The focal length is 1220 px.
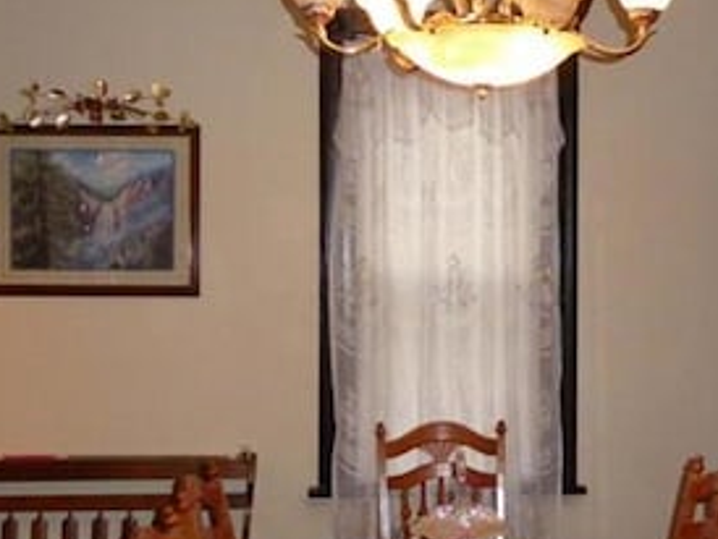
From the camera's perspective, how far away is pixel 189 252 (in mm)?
4466

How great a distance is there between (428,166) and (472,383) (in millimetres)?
806

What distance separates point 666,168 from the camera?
4.47 m

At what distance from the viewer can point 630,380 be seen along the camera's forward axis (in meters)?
4.48

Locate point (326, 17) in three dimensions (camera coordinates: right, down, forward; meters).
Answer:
(-0.07, -0.52, 2.55)

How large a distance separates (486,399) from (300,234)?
91 centimetres

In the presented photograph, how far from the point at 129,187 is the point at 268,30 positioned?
760 millimetres

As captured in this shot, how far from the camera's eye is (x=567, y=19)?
8.48ft

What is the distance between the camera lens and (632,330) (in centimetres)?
447

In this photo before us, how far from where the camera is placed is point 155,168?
14.7 ft

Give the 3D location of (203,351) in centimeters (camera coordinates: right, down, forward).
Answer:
(-56, 30, 449)

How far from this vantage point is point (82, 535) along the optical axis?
4469 mm

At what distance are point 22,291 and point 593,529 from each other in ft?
7.43

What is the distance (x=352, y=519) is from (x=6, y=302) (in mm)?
1477

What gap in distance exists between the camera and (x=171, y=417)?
177 inches

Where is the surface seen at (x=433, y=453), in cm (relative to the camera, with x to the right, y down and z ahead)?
(23, 57, 375)

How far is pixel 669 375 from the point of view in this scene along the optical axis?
14.7 ft

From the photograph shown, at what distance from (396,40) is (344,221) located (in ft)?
6.47
